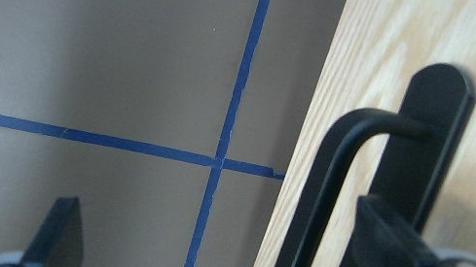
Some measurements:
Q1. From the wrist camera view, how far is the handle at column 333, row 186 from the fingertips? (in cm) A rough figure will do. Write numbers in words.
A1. Four centimetres.

